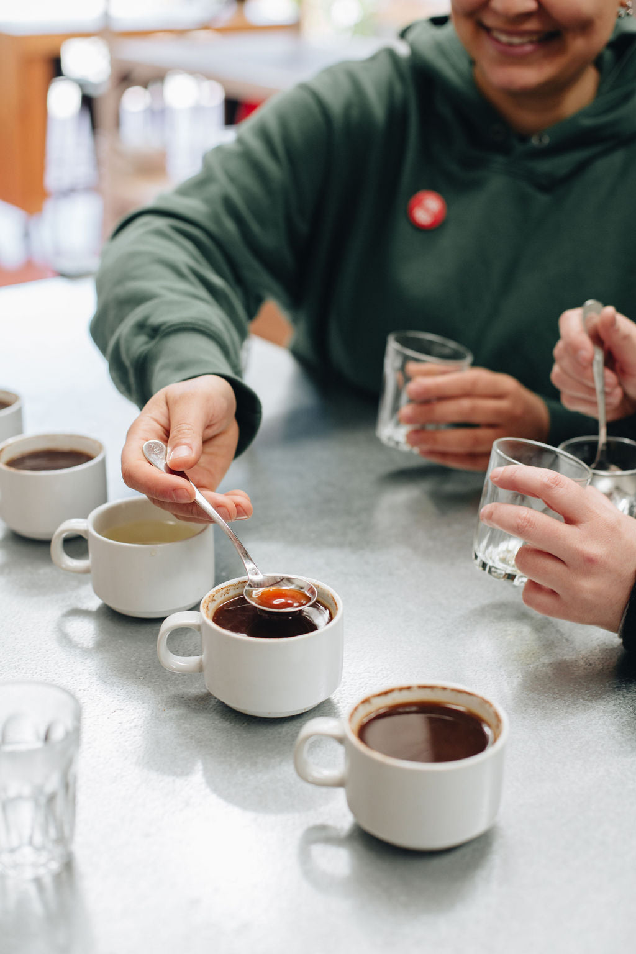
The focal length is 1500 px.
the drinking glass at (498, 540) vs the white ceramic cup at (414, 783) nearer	white ceramic cup
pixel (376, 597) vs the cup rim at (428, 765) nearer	cup rim at (428, 765)
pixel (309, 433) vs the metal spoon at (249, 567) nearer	metal spoon at (249, 567)
